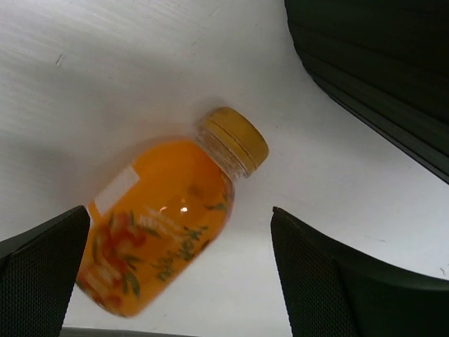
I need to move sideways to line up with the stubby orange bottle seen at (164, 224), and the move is 0.7 cm left.
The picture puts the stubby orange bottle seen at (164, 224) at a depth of 15.1 cm.
